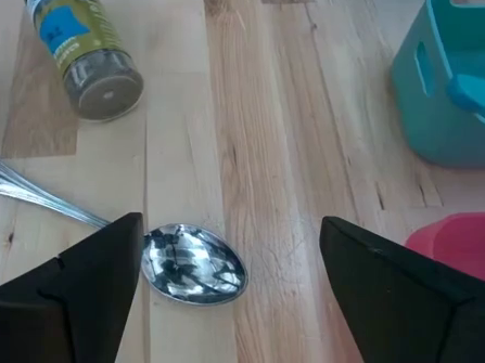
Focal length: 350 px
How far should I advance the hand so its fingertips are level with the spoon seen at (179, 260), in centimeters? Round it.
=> Approx. 6 cm.
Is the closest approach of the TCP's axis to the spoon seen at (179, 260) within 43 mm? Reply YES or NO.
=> NO.
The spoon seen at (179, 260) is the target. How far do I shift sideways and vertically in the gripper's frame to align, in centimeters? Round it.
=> Left by 2 cm, down by 5 cm.
